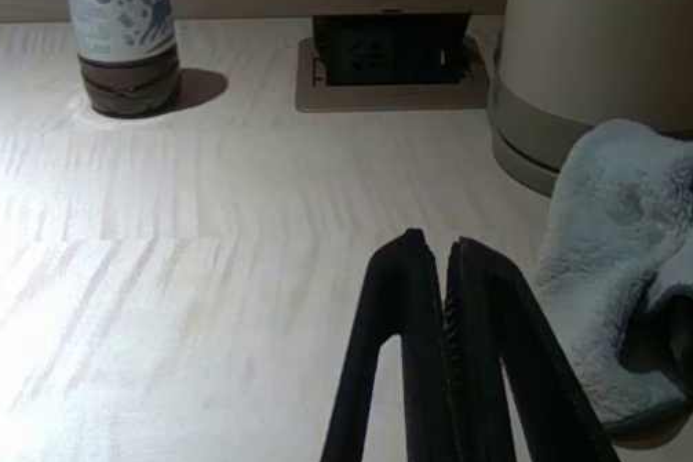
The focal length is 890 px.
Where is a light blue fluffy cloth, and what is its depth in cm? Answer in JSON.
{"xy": [634, 276], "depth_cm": 36.3}
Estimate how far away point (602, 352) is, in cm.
35.6
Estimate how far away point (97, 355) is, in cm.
40.3
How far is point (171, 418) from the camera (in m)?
0.371
